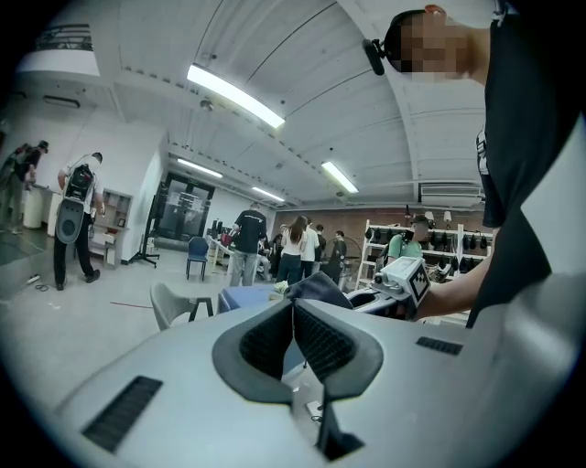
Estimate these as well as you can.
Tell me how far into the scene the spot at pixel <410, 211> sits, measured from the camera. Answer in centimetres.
About 319.3 centimetres.

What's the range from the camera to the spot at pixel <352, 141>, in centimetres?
About 199.0 centimetres.

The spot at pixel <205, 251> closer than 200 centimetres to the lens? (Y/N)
N.

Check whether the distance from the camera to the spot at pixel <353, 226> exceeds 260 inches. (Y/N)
N.

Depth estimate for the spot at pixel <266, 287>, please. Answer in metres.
About 1.309 metres.

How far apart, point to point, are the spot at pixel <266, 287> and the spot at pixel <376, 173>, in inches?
About 123.7 inches.

